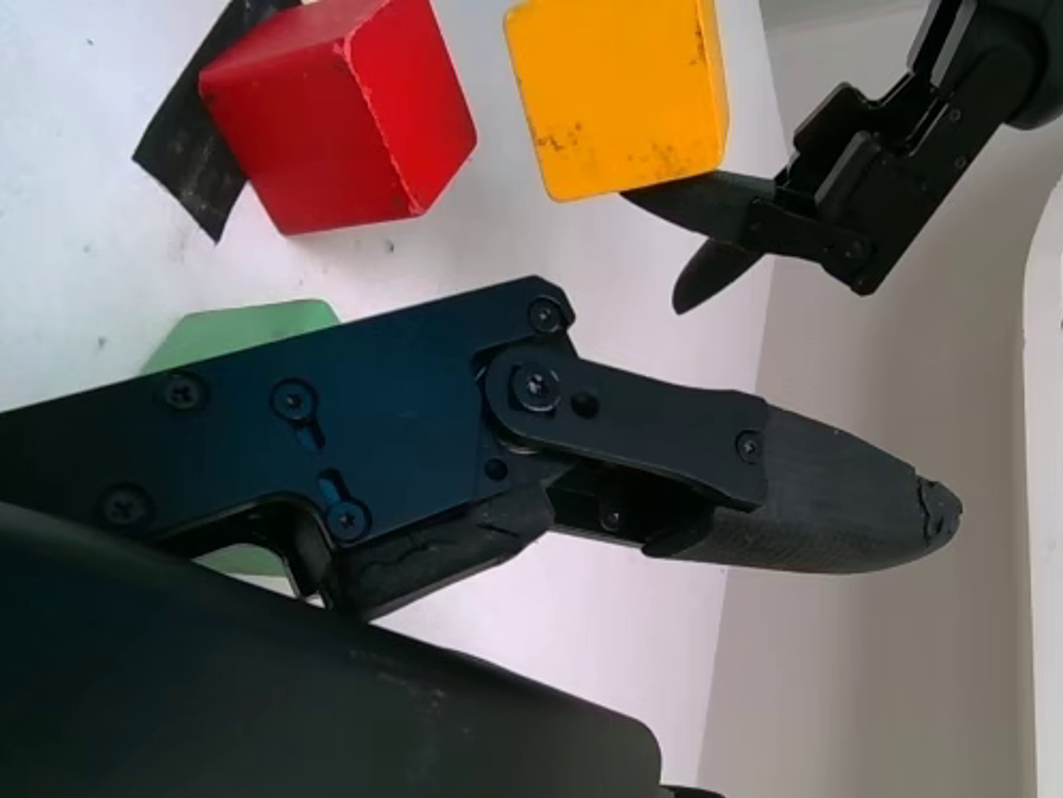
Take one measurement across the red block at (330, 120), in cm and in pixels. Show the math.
Real size ≈ 6.4 cm
Edge pixels: (236, 155), (456, 75)
Apparent size = sqrt((456 - 236)^2 + (155 - 75)^2) = 234 px
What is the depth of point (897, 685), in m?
0.93
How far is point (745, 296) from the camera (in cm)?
90.9
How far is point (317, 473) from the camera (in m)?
0.08
